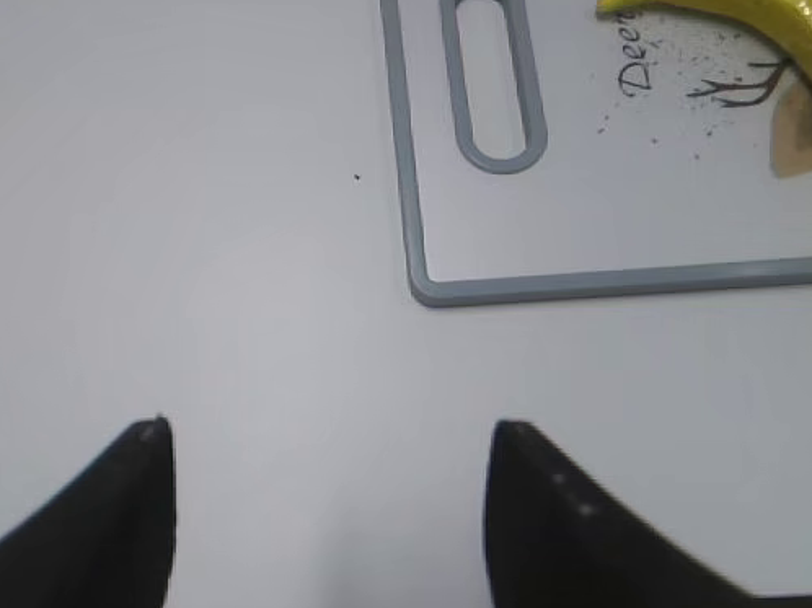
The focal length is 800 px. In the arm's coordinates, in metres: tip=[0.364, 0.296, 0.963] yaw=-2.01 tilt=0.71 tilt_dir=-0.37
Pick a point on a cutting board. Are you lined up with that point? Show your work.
Cutting board: pixel (571, 284)
Where the gripper would land if lowered straight down: (352, 531)
Error right in the picture ≈ 0.093 m
Error up in the picture ≈ 0.098 m
Picture right, in the arm's axes = (cos(yaw), sin(yaw)) = (cos(-2.01), sin(-2.01)) = (-0.425, -0.905)
Picture up, in the arm's axes = (-sin(yaw), cos(yaw)) = (0.905, -0.425)
Move = error right × picture right + error up × picture up = 0.093 × (-0.425, -0.905) + 0.098 × (0.905, -0.425) = (0.049, -0.126) m
Goal = tip + move = (0.364, 0.296) + (0.049, -0.126) = (0.413, 0.170) m
Length of the move = √(0.049² + (-0.126)²) = 0.135 m
Lined up (within 0.02 m)? 0.135 ≥ 0.02, so no
